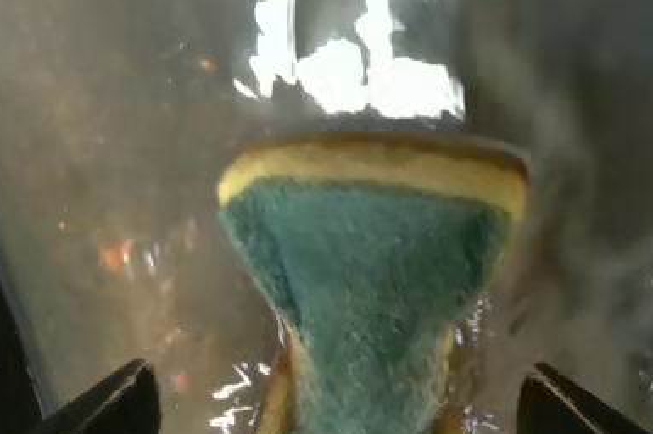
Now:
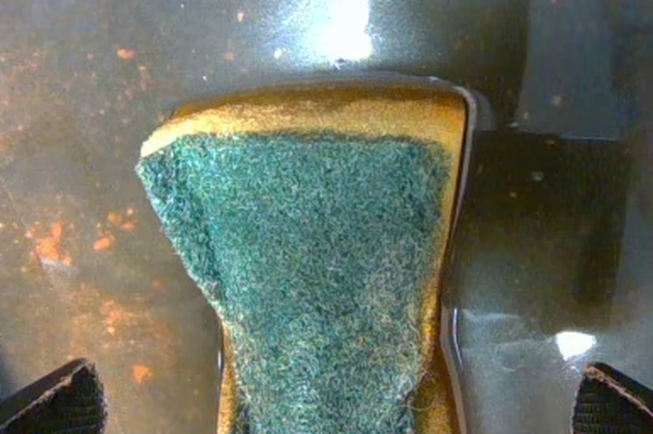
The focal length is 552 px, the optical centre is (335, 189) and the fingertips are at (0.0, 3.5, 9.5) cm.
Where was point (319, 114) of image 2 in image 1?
[392, 166]
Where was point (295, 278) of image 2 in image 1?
[360, 322]
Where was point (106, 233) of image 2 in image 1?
[165, 249]
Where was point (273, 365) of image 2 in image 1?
[328, 398]
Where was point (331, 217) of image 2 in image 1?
[401, 268]
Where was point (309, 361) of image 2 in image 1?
[362, 402]
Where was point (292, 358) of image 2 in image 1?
[346, 396]
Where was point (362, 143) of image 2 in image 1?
[437, 201]
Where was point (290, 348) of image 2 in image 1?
[345, 386]
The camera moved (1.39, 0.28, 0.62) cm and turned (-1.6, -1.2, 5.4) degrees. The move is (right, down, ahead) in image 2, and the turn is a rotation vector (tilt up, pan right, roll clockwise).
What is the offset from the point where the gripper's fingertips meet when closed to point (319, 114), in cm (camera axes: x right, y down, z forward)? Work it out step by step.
Same point in image 1: (392, 166)
Lens distortion: small
Corrected for the turn = (392, 166) rotated by (1.6, 1.2, -5.4) degrees = (401, 145)
Disparity in x = 401 - 319 = 82 px
Pixels from centre = 401 - 335 = 66 px
Depth = (focal length · move right - pixels from centre · move ahead) / disparity = (552 · 1.39 - 66 · 0.62) / 82 = (767.28 - 40.92) / 82 = 726.36 / 82 = 8.9 cm
Right of the camera = (x - centre x) · depth / focal length = (319 - 335) · 8.9 / 552 = -0.3 cm
Down from the camera = (y - centre y) · depth / focal length = (114 - 189) · 8.9 / 552 = -1.2 cm
From the fingertips = (right, down, depth) - fingertips = (-0.3, -1.2, 8.9) - (0.0, 3.5, 9.5) = (-0.3, -4.7, -0.6) cm
Between the fingers? no
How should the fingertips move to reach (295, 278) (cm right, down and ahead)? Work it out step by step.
Same point in image 1: (360, 322)
Lens distortion: small
Corrected for the turn = (360, 322) rotated by (1.6, 1.2, -5.4) degrees = (383, 303)
Disparity in x = 383 - 295 = 88 px
Pixels from centre = 383 - 335 = 48 px
Depth = (focal length · move right - pixels from centre · move ahead) / disparity = (552 · 1.39 - 48 · 0.62) / 88 = (767.28 - 29.76) / 88 = 737.52 / 88 = 8.4 cm
Right of the camera = (x - centre x) · depth / focal length = (295 - 335) · 8.4 / 552 = -0.6 cm
Down from the camera = (y - centre y) · depth / focal length = (278 - 189) · 8.4 / 552 = 1.4 cm
From the fingertips = (right, down, depth) - fingertips = (-0.6, 1.4, 8.4) - (0.0, 3.5, 9.5) = (-0.6, -2.1, -1.1) cm
Between the fingers? no
